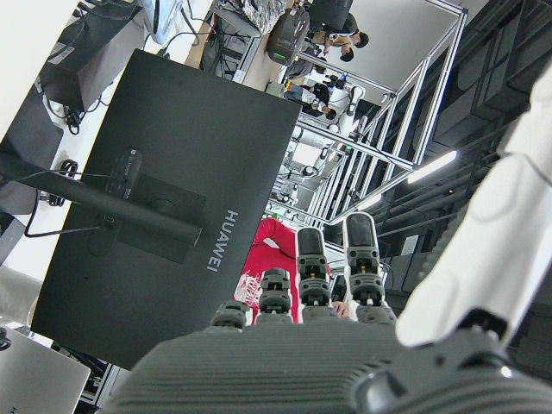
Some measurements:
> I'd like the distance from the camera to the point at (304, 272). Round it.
25 centimetres.
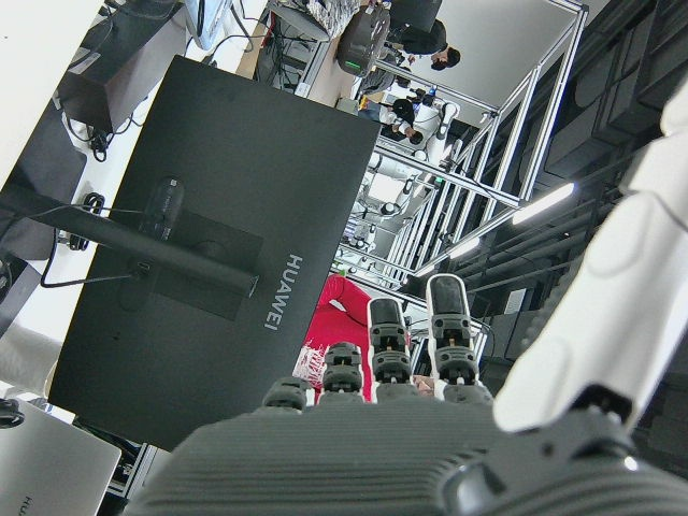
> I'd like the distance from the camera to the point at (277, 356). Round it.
68 centimetres.
